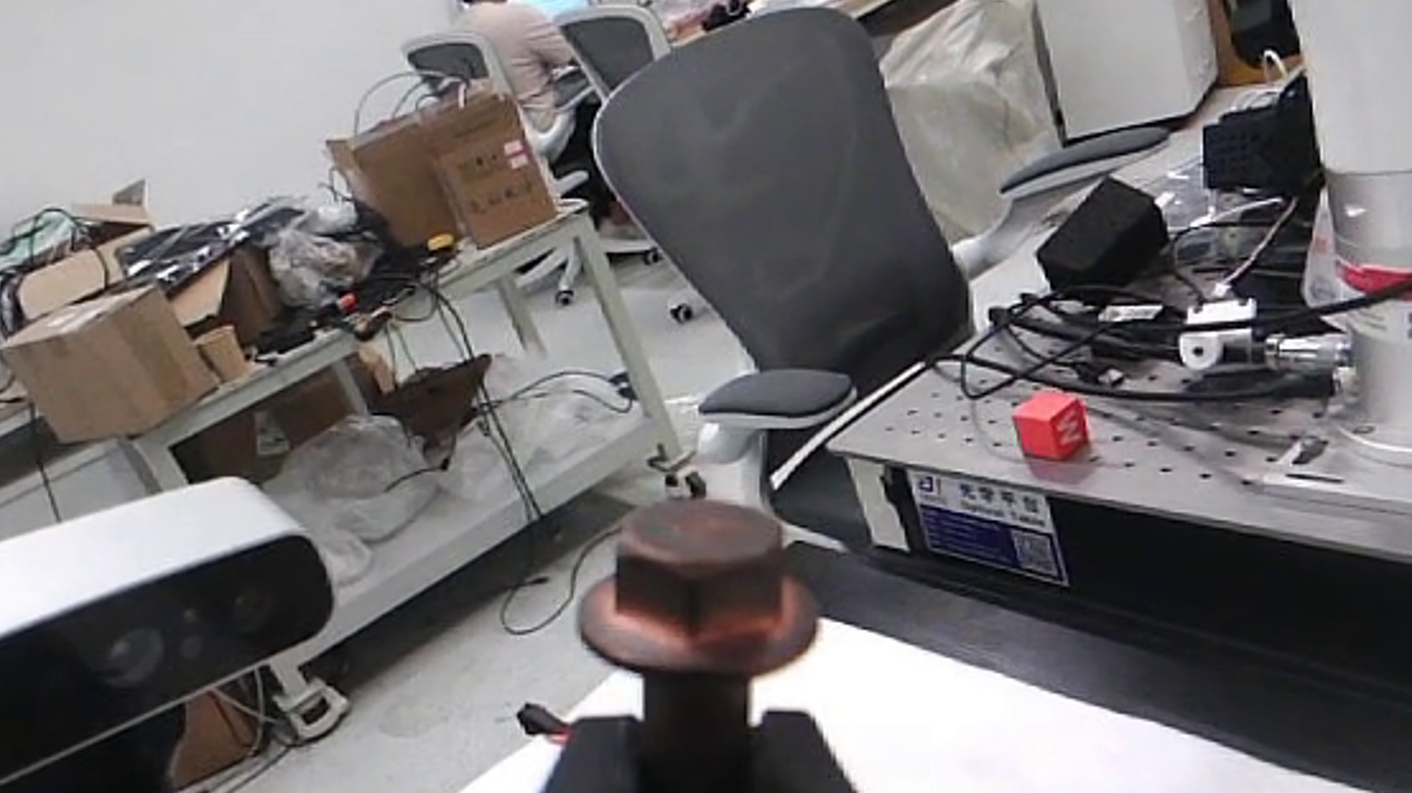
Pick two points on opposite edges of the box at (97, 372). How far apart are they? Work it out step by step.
Physical size ≈ 36.7 cm
Opposite edges: (38, 409), (179, 322)
Apparent size = sqrt((179 - 38)^2 + (409 - 322)^2) = 166 px
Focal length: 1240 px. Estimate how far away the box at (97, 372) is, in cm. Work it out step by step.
Depth = focal length * physical size / apparent size = 1240 * 36.7 / 166 = 274.1 cm
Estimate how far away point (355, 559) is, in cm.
319.8
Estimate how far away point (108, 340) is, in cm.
249.0
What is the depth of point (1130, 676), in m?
0.697
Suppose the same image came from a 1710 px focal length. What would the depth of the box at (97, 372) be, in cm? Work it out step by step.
Depth = focal length * physical size / apparent size = 1710 * 36.7 / 166 = 378.1 cm
